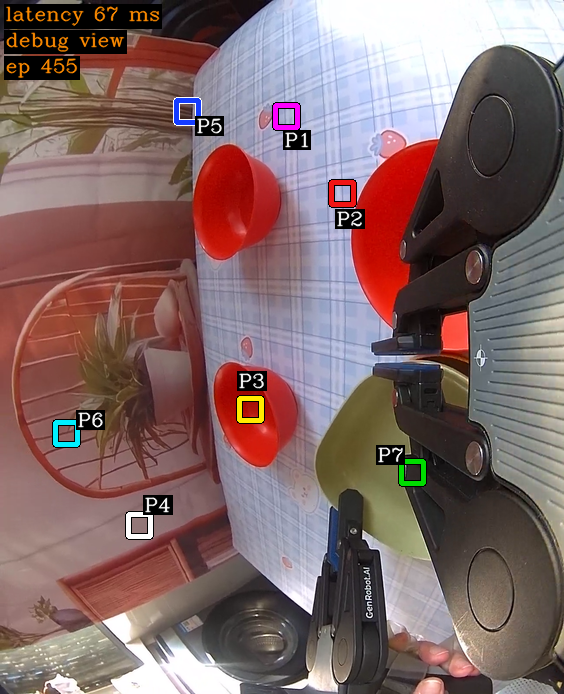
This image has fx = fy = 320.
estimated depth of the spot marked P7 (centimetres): 8
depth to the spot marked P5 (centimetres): 45
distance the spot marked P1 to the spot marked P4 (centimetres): 72
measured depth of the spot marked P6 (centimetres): 42
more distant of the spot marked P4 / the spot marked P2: spot marked P4
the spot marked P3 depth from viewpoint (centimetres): 38
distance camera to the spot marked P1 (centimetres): 26
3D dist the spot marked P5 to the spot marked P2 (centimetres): 47
